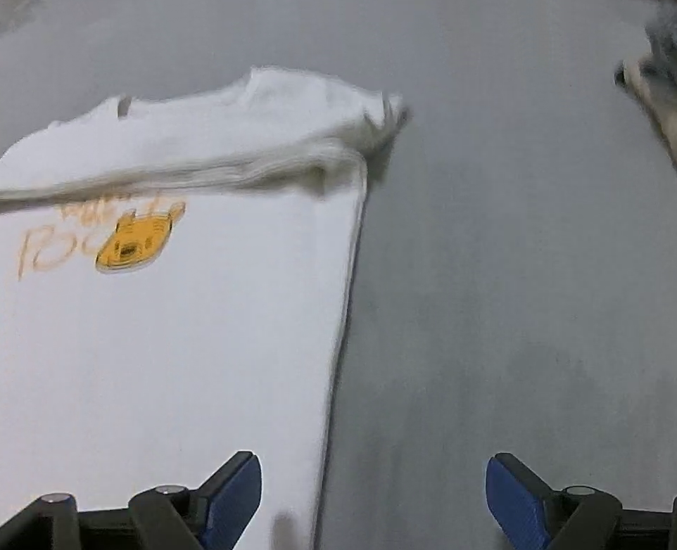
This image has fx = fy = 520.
please estimate depth for the surface at x=588, y=458
I need it in centimeters. Round it. Use a full sentence. The estimated depth of the surface at x=588, y=458 from the camera is 18 cm.
Report the depth value at the surface at x=360, y=102. I need it in centimeters. Round it. Use a full sentence. The camera's distance to the surface at x=360, y=102 comes out to 39 cm.
Distance, the surface at x=94, y=164 to the surface at x=588, y=458 (centimeters)? Round it. Use a full sentence. In the real scene, the surface at x=94, y=164 and the surface at x=588, y=458 are separated by 38 cm, point to point.
The surface at x=472, y=286 and the surface at x=208, y=88: which one is nearer to the camera? Use a full sentence. Measured from the camera, the closer of the surface at x=472, y=286 and the surface at x=208, y=88 is the surface at x=472, y=286.
Determine whether the surface at x=94, y=164 is positioned at a distance of less than 60 cm from the camera. Reply YES or NO. YES
Range to the surface at x=410, y=406 (centimeters)? Round it. Use a full sentence. The camera is separated from the surface at x=410, y=406 by 21 cm.
Work out how far the surface at x=408, y=348 is from the camera's viewpoint. I need it in centimeters. Round it. Use a full sentence. From where the picture was taken, the surface at x=408, y=348 is about 23 cm away.
